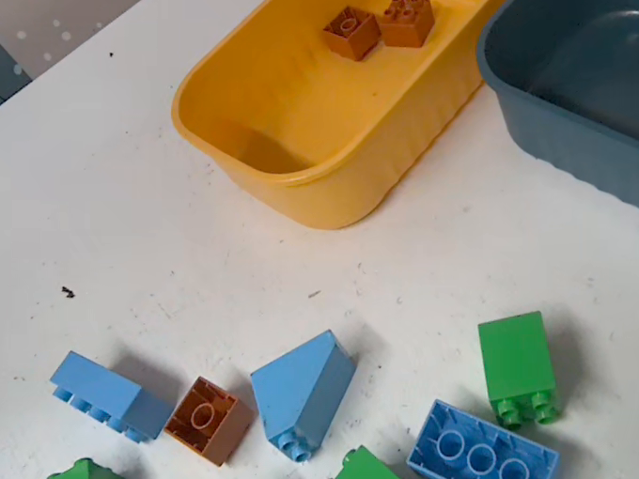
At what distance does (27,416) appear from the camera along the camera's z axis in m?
0.435

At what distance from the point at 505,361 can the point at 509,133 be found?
15.7 centimetres

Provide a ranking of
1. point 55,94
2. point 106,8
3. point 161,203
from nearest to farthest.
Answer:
point 161,203, point 55,94, point 106,8

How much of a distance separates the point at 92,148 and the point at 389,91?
0.264 m

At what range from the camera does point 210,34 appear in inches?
24.15

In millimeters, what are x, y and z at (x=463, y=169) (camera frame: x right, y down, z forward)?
(97, -43, 404)

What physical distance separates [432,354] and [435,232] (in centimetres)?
7.7

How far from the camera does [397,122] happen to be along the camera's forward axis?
0.378 meters

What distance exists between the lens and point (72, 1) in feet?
2.424

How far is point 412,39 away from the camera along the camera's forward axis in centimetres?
48.0

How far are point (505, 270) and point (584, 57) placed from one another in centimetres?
16.4

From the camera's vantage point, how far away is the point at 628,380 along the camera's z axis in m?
0.289

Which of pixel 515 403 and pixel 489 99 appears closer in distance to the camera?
pixel 515 403

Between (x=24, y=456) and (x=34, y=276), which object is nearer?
(x=24, y=456)

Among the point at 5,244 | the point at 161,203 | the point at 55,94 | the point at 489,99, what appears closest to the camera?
the point at 489,99

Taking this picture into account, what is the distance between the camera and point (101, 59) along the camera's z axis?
2.160 ft

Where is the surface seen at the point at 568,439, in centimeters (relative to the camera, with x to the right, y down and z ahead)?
(12.1, 8.9, 28.6)

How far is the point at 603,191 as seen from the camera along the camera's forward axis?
351mm

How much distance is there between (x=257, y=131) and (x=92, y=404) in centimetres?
21.6

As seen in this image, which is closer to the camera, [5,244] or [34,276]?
[34,276]

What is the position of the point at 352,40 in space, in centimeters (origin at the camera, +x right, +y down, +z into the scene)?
(3.0, -14.2, 48.5)

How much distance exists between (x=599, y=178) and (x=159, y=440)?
28.8 cm

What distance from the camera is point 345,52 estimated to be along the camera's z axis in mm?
499
